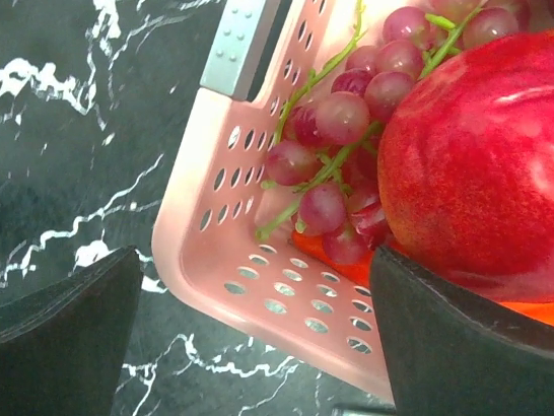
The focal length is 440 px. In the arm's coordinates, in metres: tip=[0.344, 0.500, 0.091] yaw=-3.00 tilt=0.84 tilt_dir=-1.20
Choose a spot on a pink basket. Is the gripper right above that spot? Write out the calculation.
Pink basket: at (234, 243)
Going straight down, the gripper lands at: (279, 231)
Gap right in the picture ≈ -0.014 m
Gap up in the picture ≈ -0.002 m
Picture right, in the arm's axes = (cos(yaw), sin(yaw)) = (cos(-3.00), sin(-3.00)) = (-0.990, -0.141)
Picture up, in the arm's axes = (-sin(yaw), cos(yaw)) = (0.141, -0.990)
Move = gap right × picture right + gap up × picture up = -0.014 × (-0.990, -0.141) + (-0.002) × (0.141, -0.990) = (0.014, 0.004) m
New position = tip + move = (0.344, 0.500) + (0.014, 0.004) = (0.358, 0.504) m
Distance to move = √(0.014² + 0.004²) = 0.015 m
Lined up (within 0.02 m)? 0.015 < 0.02, so yes
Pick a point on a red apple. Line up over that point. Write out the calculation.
Red apple: at (540, 160)
Going straight down, the gripper lands at: (279, 231)
Gap right in the picture ≈ 0.074 m
Gap up in the picture ≈ 0.030 m
Picture right, in the arm's axes = (cos(yaw), sin(yaw)) = (cos(-3.00), sin(-3.00)) = (-0.990, -0.141)
Picture up, in the arm's axes = (-sin(yaw), cos(yaw)) = (0.141, -0.990)
Move = gap right × picture right + gap up × picture up = 0.074 × (-0.990, -0.141) + 0.030 × (0.141, -0.990) = (-0.069, -0.040) m
New position = tip + move = (0.344, 0.500) + (-0.069, -0.040) = (0.275, 0.460) m
Distance to move = √((-0.069)² + (-0.040)²) = 0.080 m
Lined up already (within 0.02 m)? 0.080 ≥ 0.02, so no
